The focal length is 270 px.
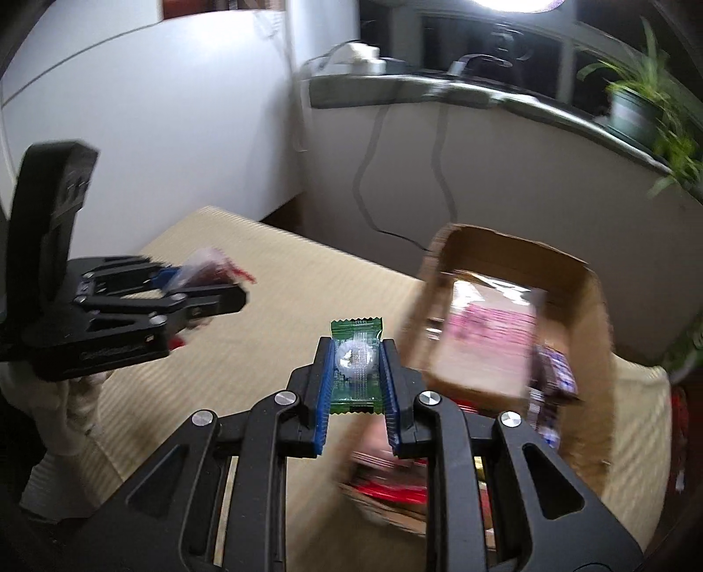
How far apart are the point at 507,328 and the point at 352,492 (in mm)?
168

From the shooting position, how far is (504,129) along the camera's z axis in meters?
0.37

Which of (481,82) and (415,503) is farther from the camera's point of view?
(481,82)

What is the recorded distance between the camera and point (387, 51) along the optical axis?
0.89m

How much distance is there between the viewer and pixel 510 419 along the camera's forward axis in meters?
0.07

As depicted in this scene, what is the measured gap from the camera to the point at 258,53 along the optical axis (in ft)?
1.36

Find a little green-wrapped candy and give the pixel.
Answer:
(357, 361)

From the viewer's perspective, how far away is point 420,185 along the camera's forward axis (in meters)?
0.54

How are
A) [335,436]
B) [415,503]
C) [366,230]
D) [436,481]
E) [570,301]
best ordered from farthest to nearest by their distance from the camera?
[366,230], [570,301], [335,436], [415,503], [436,481]

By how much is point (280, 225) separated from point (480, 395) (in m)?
0.76

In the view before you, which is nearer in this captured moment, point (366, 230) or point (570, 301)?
point (570, 301)

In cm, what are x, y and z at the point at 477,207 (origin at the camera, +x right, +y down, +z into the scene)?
(25.5, -14.3, 49.9)

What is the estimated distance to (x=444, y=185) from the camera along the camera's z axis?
1.668 feet

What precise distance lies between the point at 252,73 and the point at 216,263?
0.54 metres

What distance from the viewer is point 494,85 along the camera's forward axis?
0.42 meters

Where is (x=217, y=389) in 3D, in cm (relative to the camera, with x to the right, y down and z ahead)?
(-12.4, 10.2, 21.0)

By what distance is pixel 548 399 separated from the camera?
0.486ft

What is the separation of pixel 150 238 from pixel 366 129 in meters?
0.49
